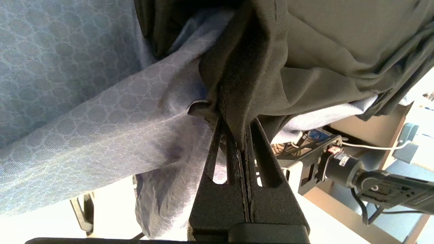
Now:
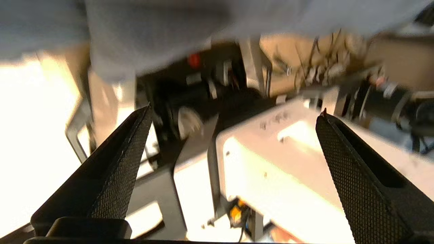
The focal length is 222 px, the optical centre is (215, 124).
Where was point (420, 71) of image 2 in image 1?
[377, 125]
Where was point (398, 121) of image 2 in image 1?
[352, 187]
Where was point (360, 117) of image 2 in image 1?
[322, 181]
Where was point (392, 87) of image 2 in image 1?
[346, 158]
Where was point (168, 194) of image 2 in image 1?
out of view
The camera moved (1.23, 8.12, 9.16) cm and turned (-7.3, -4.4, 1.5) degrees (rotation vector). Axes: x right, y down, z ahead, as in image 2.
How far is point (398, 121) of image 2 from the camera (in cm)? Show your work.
Match in image 1: (352, 187)
Lens distortion: small
Corrected for the turn = (352, 187) rotated by (7.3, 4.4, -1.5) degrees = (374, 156)
Disparity in y = 156 - 121 = 35 px
Pixels from centre = 156 - 124 = 32 px
Depth = (focal length · move down - pixels from centre · move ahead) / disparity = (222 · 8.12 - 32 · 9.16) / 35 = (1802.64 - 293.12) / 35 = 1509.52 / 35 = 43.1 cm
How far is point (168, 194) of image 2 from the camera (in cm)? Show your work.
Match in image 1: out of view, so can't triangulate
Estimated depth ≈ 28.9 cm
